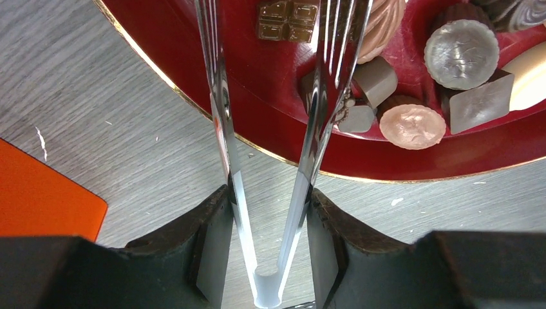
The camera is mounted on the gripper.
Suppose I mirror this picture across its vertical axis. Would the chocolate seen at [461, 48] then appear on the left or right?
left
If the chocolate seen at [461, 48] were pushed farther away from the gripper in the camera view, which side of the gripper would it end up on, right or left?
right
